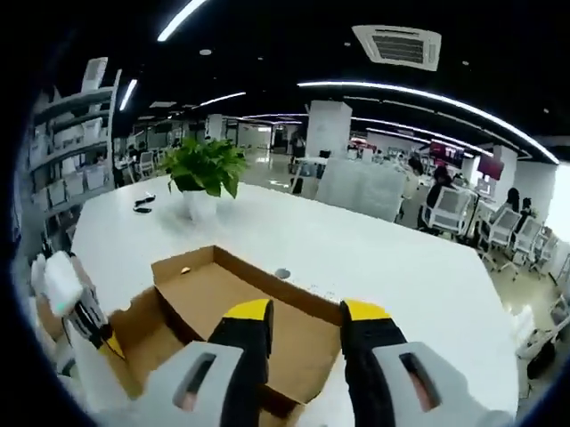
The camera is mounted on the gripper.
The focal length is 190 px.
From where the picture was taken, the surface at [201, 267] is about 0.33 m away.
The distance between the lens and the surface at [255, 116] is 4.57 m.
The direct distance between the surface at [354, 149] and the surface at [158, 131] works out to 5.95 m.
The surface at [253, 278] lies at roughly 0.32 m from the camera.
The direct distance between the surface at [147, 237] and the surface at [201, 267] works out to 0.38 m.
Between the surface at [408, 112] and the surface at [147, 237], the nearer to the camera turns out to be the surface at [147, 237].
